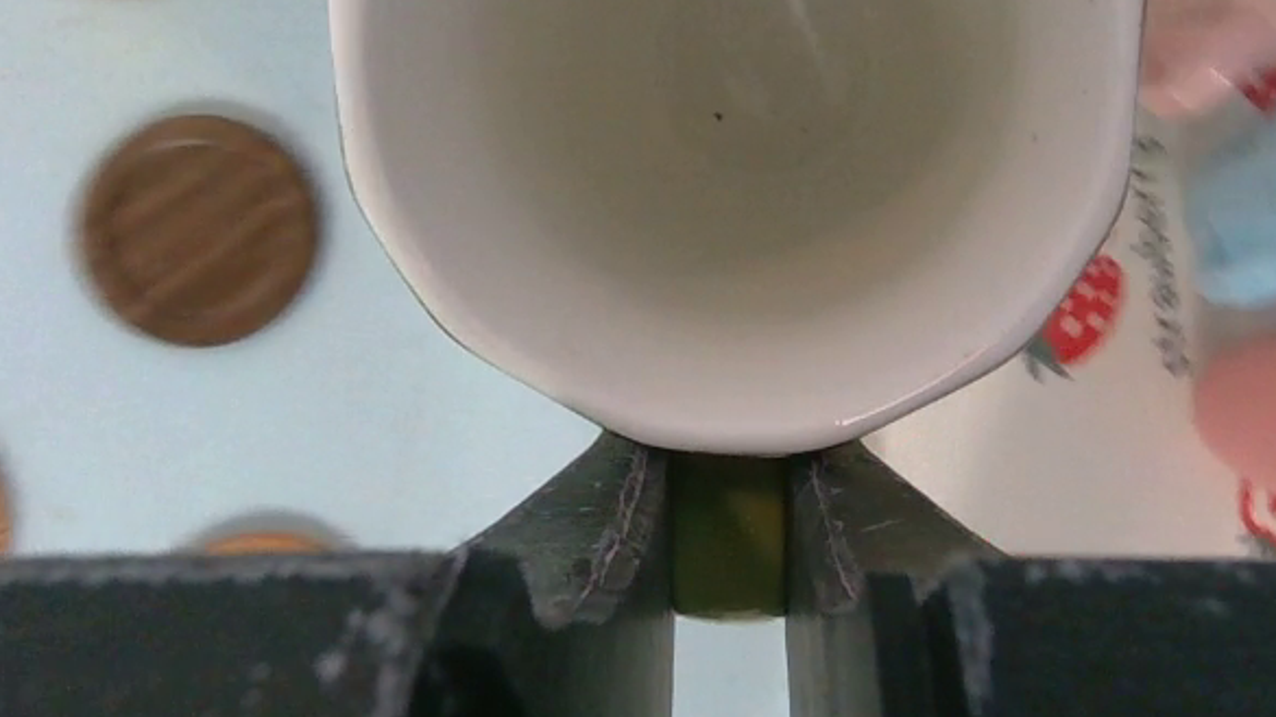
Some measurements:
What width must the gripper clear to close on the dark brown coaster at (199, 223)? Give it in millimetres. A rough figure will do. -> about 87 millimetres
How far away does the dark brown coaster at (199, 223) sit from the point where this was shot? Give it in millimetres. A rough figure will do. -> about 361 millimetres
